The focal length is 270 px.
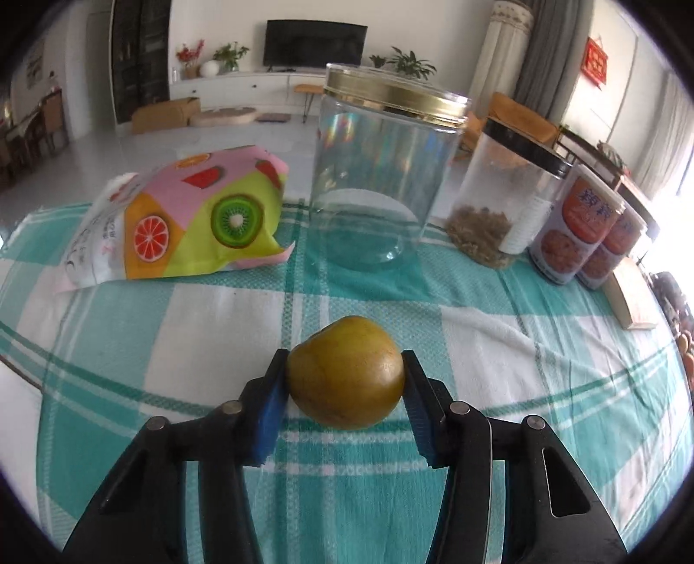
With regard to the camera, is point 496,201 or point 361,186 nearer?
point 361,186

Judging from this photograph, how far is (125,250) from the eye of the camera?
0.134 metres

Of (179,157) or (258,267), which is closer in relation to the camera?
(258,267)

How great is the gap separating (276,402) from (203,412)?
51 mm

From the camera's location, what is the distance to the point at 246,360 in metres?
0.130

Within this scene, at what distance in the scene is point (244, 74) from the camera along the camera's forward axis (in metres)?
1.628

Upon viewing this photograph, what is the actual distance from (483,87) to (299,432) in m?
2.651

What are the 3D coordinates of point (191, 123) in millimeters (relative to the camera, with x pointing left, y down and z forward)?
(1270, -1368, 1667)

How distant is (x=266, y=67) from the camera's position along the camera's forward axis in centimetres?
170.6

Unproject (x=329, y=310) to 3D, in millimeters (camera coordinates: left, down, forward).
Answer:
(8, 14, 158)

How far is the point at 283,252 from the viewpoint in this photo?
16.1cm

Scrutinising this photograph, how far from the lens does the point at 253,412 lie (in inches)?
2.92

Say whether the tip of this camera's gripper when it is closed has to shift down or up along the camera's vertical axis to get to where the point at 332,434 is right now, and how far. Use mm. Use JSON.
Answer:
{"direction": "down", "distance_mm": 35}

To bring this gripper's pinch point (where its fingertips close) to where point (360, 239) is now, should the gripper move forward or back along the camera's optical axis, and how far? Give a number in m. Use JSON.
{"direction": "forward", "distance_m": 0.041}

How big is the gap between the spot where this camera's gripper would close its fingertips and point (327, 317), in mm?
31

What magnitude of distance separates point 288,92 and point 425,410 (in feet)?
8.068

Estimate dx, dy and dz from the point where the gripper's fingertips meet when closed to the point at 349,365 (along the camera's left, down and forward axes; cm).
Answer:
(-0.2, -0.7, -3.7)

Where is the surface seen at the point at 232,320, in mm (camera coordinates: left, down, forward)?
(63, 19, 143)

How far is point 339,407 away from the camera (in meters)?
0.091

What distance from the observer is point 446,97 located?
108 millimetres

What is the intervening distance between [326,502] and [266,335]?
0.304 feet

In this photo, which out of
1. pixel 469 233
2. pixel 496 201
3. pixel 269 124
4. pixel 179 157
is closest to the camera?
pixel 496 201

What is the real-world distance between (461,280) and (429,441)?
0.151 metres

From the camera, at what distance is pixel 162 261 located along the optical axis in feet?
0.464

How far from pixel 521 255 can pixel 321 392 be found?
0.252 metres

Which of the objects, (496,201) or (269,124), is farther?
(269,124)

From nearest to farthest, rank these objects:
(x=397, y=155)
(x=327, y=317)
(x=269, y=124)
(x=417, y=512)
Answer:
(x=417, y=512) → (x=397, y=155) → (x=327, y=317) → (x=269, y=124)
